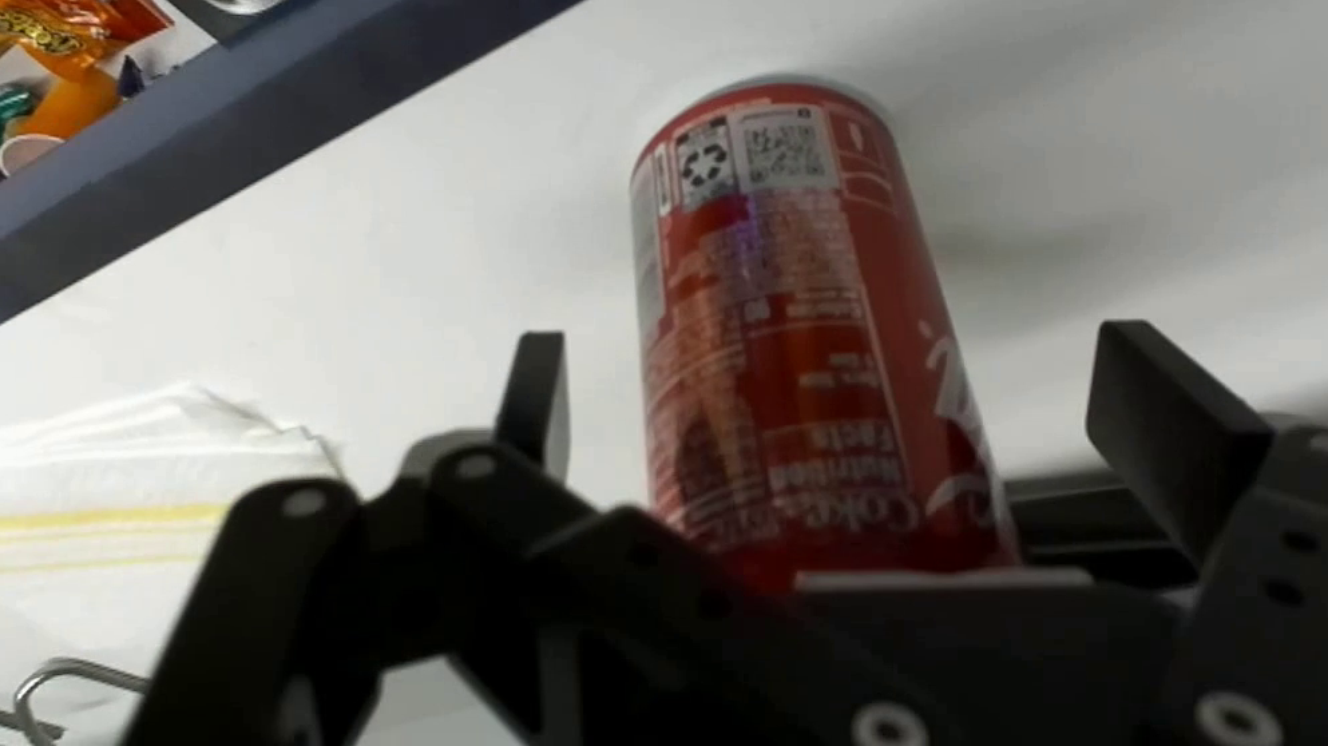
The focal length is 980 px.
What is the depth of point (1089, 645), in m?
0.088
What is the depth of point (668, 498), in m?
0.149
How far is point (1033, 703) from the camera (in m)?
0.082
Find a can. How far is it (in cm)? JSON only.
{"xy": [817, 447], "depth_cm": 13.9}
